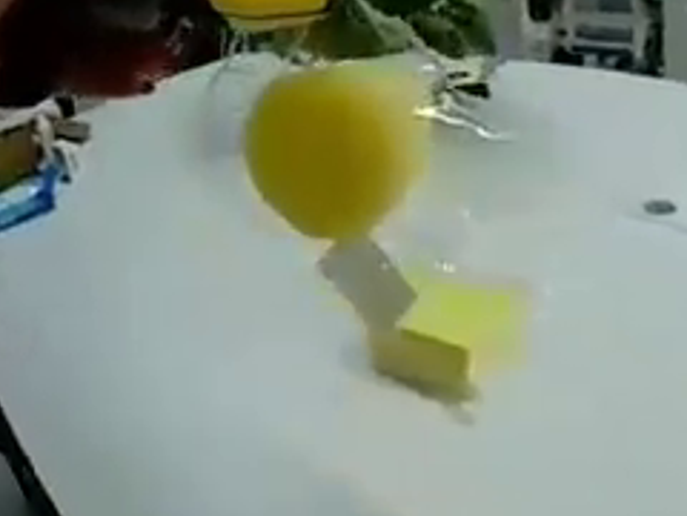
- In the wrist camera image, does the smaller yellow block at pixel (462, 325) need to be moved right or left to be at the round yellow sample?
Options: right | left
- left
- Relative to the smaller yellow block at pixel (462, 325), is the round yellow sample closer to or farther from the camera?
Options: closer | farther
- closer
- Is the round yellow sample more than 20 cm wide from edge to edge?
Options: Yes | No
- No
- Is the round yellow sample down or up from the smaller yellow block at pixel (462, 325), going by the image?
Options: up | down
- up
